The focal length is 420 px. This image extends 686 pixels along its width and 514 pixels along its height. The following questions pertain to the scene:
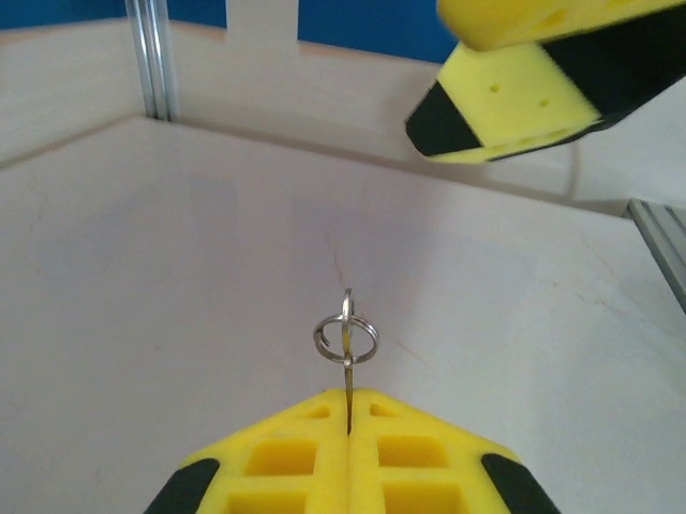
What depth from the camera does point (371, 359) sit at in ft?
0.956

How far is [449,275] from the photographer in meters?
0.382

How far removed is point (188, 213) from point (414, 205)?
0.814ft

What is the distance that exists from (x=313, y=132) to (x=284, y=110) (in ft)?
0.179

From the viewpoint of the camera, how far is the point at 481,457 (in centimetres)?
6.3

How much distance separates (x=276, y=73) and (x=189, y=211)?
0.297m

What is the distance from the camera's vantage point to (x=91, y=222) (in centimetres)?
39.5

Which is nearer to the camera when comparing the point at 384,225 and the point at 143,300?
the point at 143,300

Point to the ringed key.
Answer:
(346,341)

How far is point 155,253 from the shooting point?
1.202 ft

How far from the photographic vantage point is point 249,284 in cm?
34.5

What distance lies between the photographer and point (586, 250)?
444 mm

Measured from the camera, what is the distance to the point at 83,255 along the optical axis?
1.160 feet

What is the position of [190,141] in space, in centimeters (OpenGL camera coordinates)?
(-21.1, 15.8, -57.7)

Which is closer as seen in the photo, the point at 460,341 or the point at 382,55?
the point at 460,341

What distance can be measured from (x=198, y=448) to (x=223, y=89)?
571 mm

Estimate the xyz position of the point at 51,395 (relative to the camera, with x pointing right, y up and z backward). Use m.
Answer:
(-0.172, -0.082, -0.245)

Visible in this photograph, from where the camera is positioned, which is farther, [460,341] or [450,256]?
[450,256]
